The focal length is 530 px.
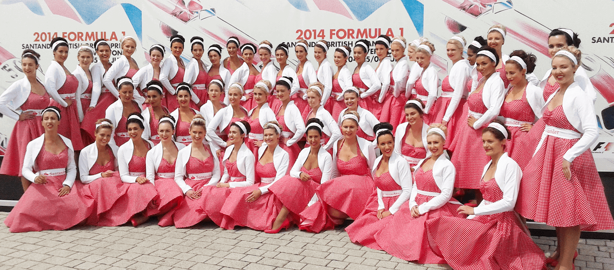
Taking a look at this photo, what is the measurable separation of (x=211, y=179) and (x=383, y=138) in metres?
1.84

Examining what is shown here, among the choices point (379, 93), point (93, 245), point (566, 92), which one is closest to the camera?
point (566, 92)

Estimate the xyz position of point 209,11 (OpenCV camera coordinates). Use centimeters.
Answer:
(-138, -174, 753)

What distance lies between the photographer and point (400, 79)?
19.1ft

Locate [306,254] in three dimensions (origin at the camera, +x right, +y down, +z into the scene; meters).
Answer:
(0.00, 0.98, 4.38)

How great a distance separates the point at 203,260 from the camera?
422 centimetres

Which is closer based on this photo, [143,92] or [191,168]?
[191,168]

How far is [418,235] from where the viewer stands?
13.8ft

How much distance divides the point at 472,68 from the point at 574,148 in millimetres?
1991

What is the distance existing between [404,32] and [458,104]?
193 centimetres

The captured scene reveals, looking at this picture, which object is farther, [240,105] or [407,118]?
[240,105]

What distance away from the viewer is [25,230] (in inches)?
200

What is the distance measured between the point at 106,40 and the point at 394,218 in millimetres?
5453

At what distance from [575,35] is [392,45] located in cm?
192

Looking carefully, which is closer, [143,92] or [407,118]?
[407,118]

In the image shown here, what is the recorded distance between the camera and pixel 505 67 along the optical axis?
4.41 meters

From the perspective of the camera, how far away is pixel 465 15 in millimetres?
6672

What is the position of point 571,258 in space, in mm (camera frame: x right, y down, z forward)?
(1885, 878, 3805)

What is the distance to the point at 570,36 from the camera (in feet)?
15.1

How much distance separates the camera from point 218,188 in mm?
5277

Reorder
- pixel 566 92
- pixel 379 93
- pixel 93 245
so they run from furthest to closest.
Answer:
pixel 379 93, pixel 93 245, pixel 566 92

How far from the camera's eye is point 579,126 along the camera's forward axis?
3.66 m

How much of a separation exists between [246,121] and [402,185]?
1.87 metres
